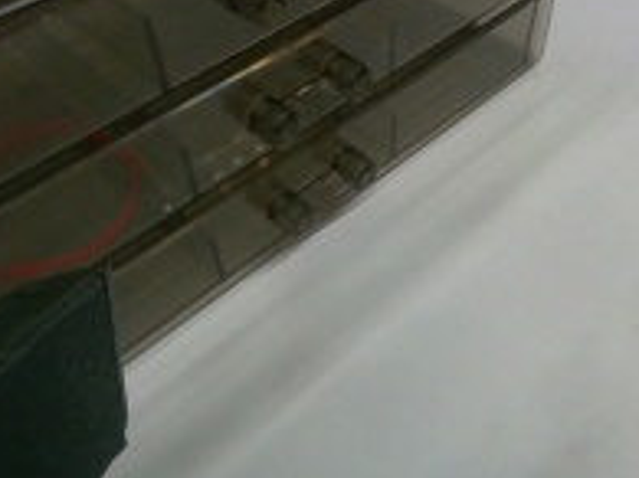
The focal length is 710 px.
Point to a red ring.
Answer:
(34, 201)

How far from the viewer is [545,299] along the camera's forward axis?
0.206 m

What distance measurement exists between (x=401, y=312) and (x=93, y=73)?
0.106m

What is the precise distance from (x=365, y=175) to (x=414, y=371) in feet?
0.202

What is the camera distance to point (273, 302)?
8.34 inches

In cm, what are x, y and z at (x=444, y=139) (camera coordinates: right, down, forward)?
(4.5, -3.5, 25.1)

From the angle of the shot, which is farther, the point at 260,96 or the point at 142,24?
the point at 260,96

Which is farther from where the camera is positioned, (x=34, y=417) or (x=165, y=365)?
(x=165, y=365)

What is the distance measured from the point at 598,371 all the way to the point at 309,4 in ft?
0.403

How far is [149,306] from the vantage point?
7.73 inches

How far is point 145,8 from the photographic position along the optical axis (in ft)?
0.479

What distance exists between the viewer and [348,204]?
9.22 inches

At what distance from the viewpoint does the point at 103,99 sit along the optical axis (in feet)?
0.497

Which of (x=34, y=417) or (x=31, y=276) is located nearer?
(x=34, y=417)

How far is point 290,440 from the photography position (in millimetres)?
185

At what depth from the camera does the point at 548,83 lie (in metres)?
0.267

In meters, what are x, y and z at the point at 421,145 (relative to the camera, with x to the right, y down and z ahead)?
(0.036, -0.032, 0.246)
